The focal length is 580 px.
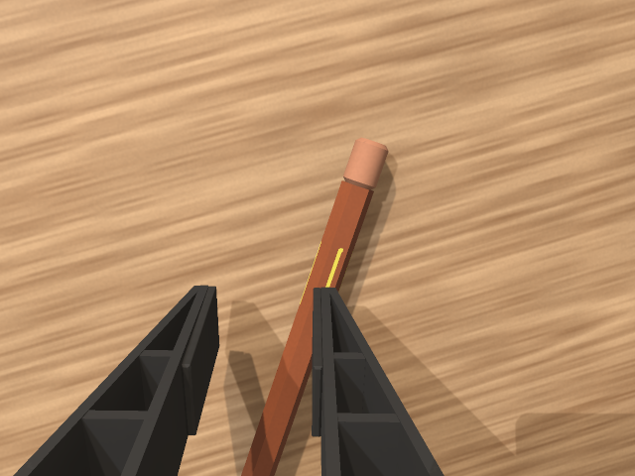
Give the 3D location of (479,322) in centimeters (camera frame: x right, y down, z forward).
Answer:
(4.3, 2.3, 15.5)

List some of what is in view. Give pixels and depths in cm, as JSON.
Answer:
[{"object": "pencil", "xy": [301, 330], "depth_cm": 14.2}]

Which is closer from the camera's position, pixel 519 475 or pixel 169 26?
pixel 169 26

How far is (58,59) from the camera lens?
0.132 m

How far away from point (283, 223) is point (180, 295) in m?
0.031

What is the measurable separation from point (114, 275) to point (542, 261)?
11.0 centimetres

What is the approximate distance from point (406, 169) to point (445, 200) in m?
0.013

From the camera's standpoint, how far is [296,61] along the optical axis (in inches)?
5.43

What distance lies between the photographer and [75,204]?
138mm

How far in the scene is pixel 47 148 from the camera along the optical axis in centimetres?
13.5

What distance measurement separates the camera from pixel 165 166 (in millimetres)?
139

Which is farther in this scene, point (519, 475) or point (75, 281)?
point (519, 475)

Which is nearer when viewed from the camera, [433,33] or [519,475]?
[433,33]

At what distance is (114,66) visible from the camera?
0.134m

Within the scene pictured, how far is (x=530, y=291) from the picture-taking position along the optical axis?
15.5 cm

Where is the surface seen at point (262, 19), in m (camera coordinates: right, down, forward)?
(-0.013, -0.051, 0.135)

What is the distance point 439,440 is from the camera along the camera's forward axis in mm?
160

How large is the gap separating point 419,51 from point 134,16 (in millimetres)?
67
